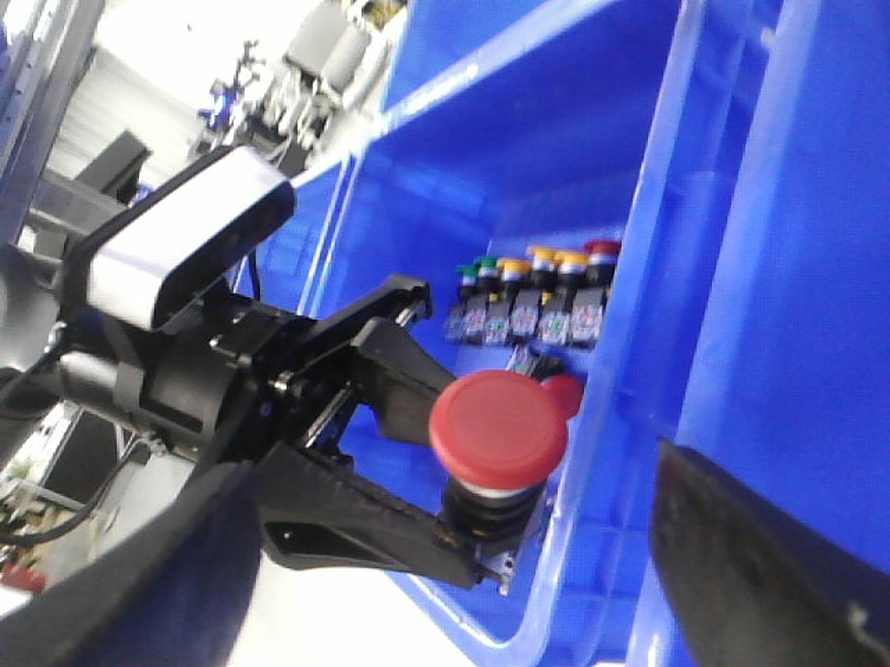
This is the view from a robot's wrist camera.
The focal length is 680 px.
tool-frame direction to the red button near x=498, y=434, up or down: Down.
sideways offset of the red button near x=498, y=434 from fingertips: Right 1.2 cm.
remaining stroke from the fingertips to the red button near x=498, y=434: 6.5 cm.
